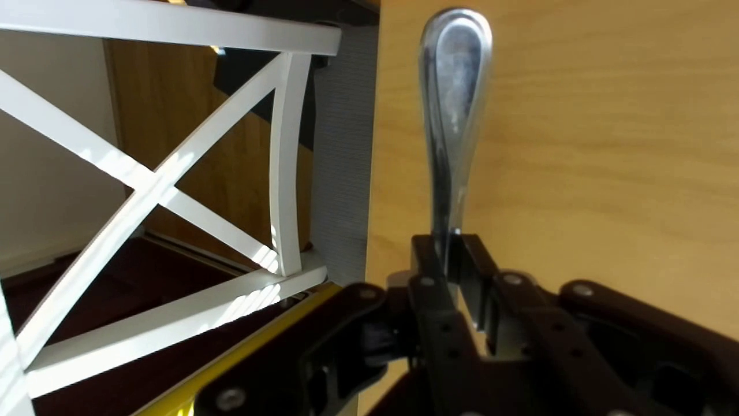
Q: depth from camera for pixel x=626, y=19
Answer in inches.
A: approx. 6.1 inches
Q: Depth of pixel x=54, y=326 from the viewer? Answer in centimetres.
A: approx. 42.5 centimetres
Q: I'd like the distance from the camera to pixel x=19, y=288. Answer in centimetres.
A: approx. 175.3 centimetres
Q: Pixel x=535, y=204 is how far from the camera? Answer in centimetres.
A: approx. 19.0 centimetres
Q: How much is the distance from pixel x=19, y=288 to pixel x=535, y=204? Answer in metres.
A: approx. 2.213 metres
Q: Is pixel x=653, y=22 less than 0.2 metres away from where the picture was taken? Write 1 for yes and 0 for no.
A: 1
